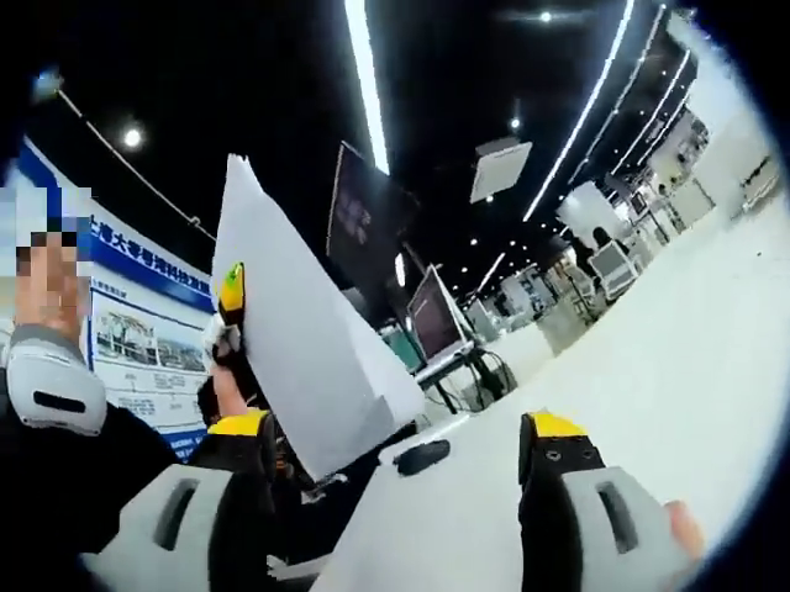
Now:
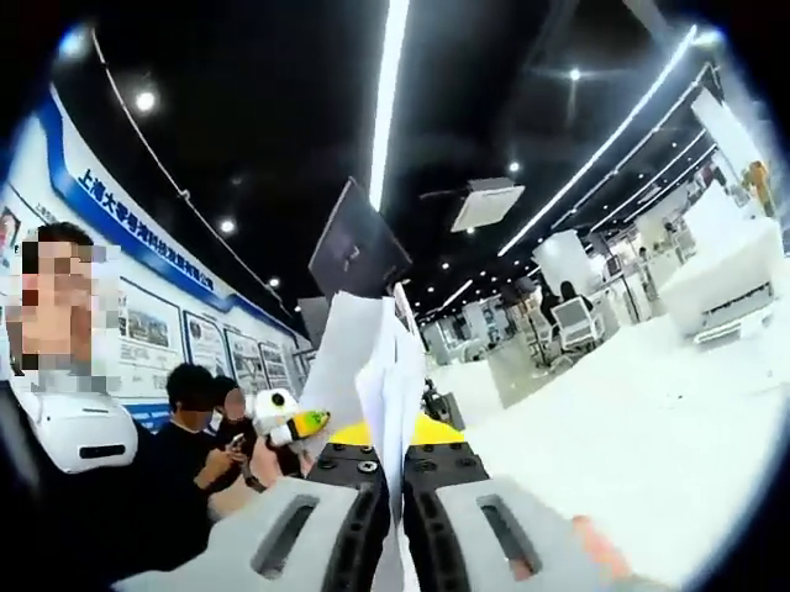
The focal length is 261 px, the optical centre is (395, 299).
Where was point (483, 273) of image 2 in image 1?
[512, 242]
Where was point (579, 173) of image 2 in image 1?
[581, 118]
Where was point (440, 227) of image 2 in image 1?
[459, 202]
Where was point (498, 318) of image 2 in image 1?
[537, 287]
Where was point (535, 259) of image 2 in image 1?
[560, 219]
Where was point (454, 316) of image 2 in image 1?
[495, 294]
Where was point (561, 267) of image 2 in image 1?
[587, 216]
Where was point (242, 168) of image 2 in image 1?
hidden
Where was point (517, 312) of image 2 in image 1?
[555, 274]
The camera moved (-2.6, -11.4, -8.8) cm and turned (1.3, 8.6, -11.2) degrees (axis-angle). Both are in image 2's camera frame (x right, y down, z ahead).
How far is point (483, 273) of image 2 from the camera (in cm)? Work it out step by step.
Same point in image 1: (512, 242)
Lens distortion: too large to triangulate
Depth ~ 539.0 cm
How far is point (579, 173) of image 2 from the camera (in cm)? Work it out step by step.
Same point in image 1: (581, 118)
Lens distortion: too large to triangulate
Depth ~ 302.7 cm
